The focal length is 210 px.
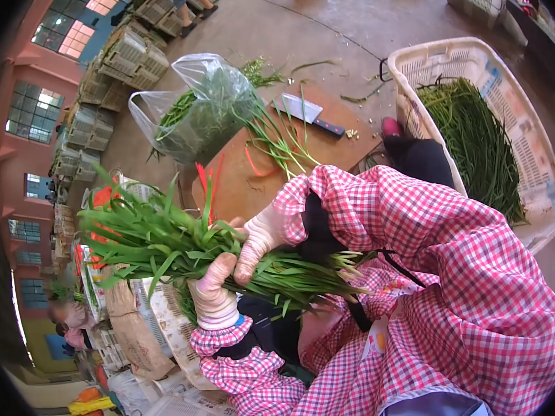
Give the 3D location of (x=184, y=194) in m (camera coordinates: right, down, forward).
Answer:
(-0.620, -0.089, 1.324)

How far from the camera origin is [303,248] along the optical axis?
0.323 m

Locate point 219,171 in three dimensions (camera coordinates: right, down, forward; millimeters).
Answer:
(-214, -133, 760)

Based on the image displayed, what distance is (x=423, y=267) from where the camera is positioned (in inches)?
8.32

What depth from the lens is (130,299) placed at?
0.922 m

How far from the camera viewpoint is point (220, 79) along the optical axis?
2.425ft

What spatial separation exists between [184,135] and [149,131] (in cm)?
25.6

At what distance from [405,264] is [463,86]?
79.9 centimetres

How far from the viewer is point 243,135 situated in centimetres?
73.7

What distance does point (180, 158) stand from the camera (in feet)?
3.258

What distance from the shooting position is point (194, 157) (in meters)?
0.969

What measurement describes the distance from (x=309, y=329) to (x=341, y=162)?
43.4cm

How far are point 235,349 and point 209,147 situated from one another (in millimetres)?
865

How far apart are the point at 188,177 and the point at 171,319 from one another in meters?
0.919

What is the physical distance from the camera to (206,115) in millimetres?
828

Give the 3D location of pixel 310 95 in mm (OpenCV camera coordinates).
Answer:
(108, -381, 647)

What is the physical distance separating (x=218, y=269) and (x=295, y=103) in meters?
0.600

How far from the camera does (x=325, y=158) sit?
58.2 centimetres
